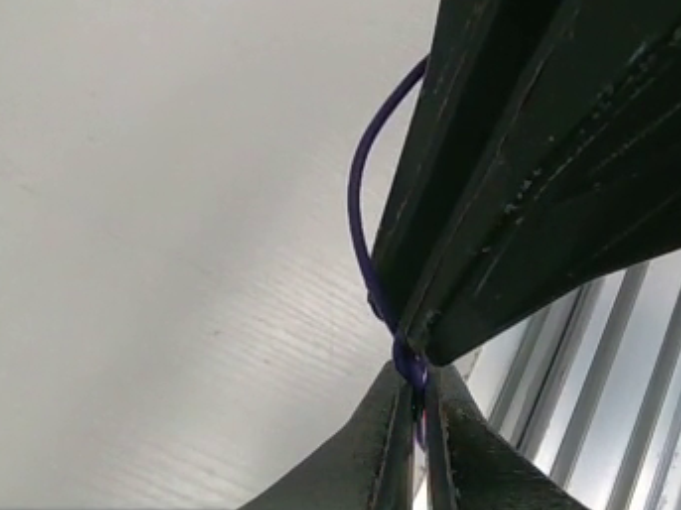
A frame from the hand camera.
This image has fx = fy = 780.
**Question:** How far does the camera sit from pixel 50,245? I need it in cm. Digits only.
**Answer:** 32.6

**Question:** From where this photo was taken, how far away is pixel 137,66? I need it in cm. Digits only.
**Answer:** 36.3

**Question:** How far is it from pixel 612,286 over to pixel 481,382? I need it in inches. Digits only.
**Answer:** 3.3

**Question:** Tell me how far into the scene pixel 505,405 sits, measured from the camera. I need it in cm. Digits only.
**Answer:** 33.5

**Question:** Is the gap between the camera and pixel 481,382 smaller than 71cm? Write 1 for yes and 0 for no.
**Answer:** 1

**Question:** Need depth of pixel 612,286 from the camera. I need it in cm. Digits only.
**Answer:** 36.4

